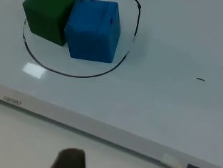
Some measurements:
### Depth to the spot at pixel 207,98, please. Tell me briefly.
Around 455 millimetres.

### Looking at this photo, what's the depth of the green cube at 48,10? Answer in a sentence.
That's 478 millimetres.

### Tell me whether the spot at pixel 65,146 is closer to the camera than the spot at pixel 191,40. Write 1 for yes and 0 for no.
1

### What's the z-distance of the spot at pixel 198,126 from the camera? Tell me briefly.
Around 435 millimetres.

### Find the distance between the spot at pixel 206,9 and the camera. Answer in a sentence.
That's 537 millimetres.

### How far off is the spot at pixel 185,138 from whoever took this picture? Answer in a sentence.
The depth is 428 millimetres.

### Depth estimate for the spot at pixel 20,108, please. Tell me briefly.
Around 466 millimetres.

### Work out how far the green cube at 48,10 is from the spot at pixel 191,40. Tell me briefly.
About 168 millimetres, straight-line.

